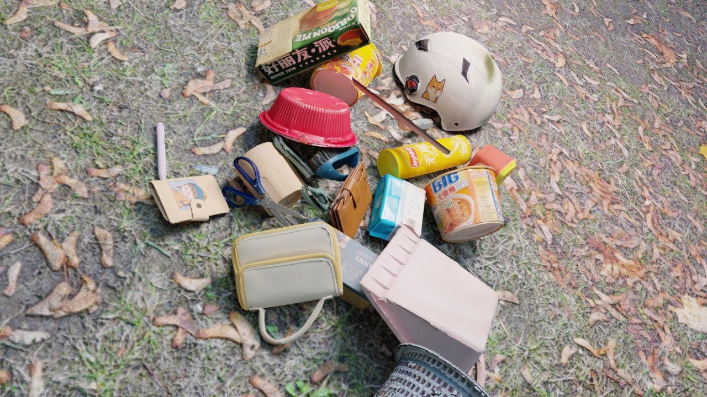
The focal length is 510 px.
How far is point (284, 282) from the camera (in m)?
0.749
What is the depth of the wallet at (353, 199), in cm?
91.9
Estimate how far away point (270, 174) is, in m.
0.866
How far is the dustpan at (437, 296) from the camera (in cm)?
84.0
